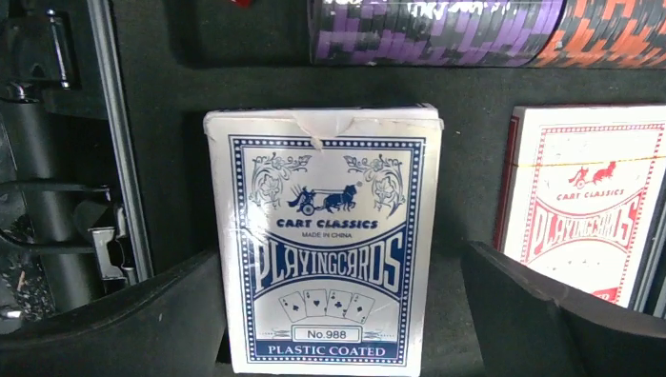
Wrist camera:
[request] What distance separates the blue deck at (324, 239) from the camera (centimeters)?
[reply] It's about 12.2cm away.
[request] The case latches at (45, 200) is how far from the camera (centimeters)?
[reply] It's about 15.3cm away.
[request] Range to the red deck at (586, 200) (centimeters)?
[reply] Around 14.8cm.
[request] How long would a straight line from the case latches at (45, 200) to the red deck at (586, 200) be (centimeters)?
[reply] Somewhere around 19.8cm.
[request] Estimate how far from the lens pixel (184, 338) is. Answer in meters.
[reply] I'd estimate 0.105m.
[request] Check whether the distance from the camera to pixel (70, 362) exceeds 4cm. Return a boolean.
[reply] true
